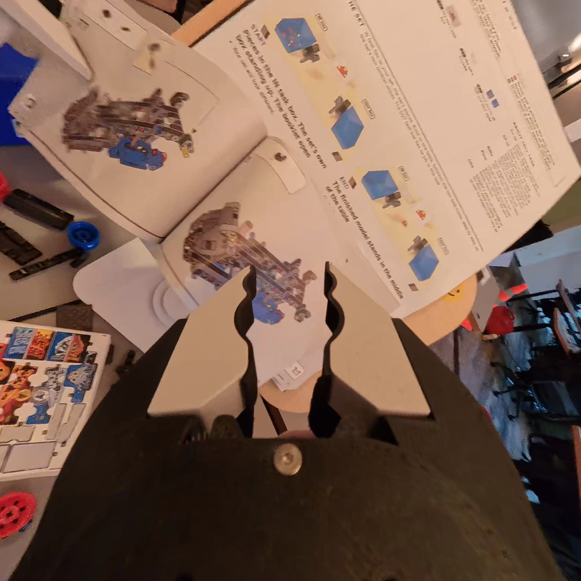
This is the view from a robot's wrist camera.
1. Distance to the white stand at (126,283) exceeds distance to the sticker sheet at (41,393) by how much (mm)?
74 mm
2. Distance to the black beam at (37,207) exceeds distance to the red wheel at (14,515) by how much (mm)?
76 mm
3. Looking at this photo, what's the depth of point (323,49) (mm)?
194 mm
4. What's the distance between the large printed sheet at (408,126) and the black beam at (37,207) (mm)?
414 mm
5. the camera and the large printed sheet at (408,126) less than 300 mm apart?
yep
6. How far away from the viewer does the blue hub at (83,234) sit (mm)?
311 mm
